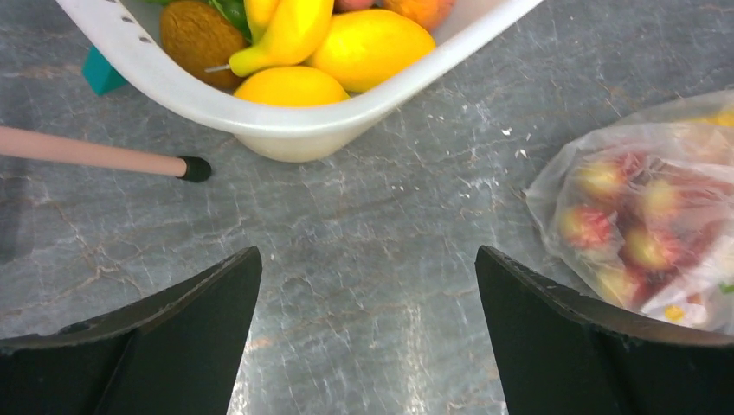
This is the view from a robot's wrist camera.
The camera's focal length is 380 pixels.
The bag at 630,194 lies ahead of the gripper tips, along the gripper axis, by 4.4 inches.
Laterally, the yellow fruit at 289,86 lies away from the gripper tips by 2.1 inches left.
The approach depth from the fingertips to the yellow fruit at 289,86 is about 5.6 inches.
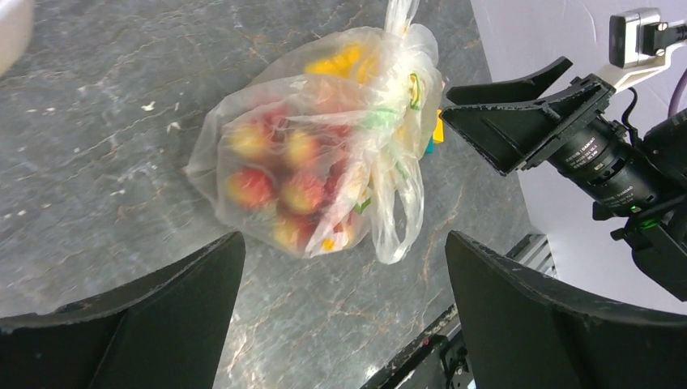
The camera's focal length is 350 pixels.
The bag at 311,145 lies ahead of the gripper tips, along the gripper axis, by 5.5 inches.
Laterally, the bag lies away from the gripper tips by 1.1 inches left.
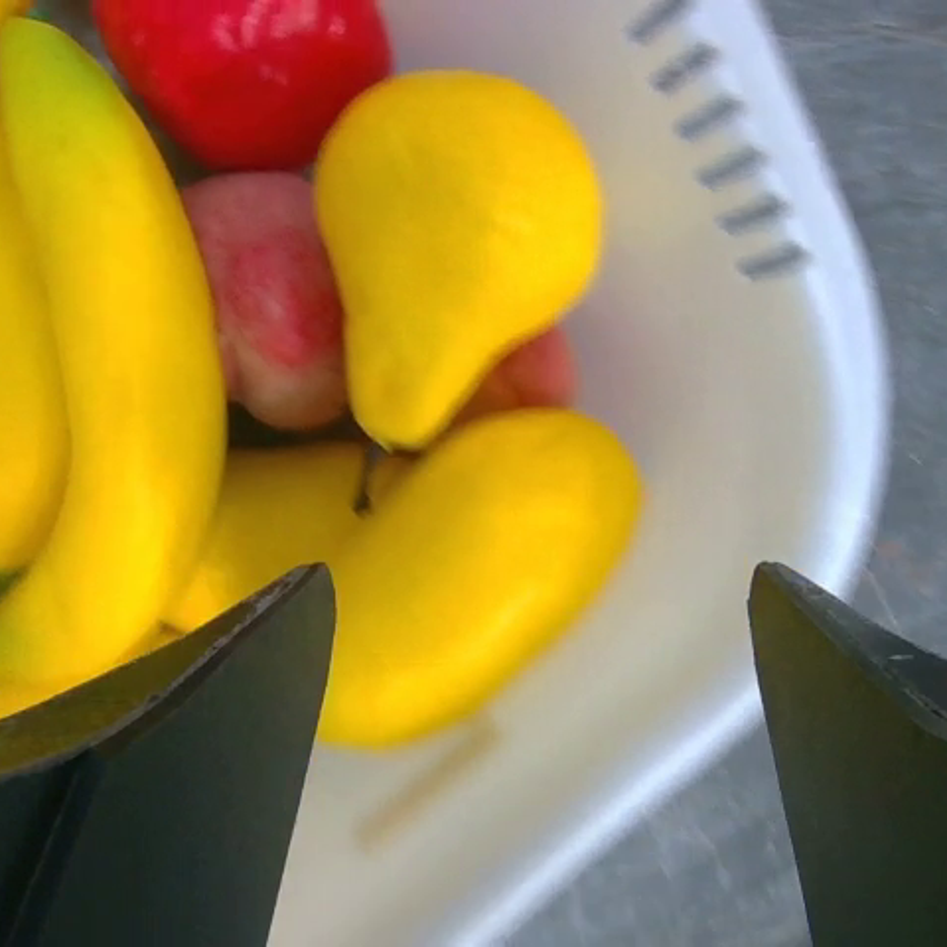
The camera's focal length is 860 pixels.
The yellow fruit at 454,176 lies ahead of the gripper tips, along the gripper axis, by 3.5 inches.
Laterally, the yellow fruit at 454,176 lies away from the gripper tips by 0.7 inches left.
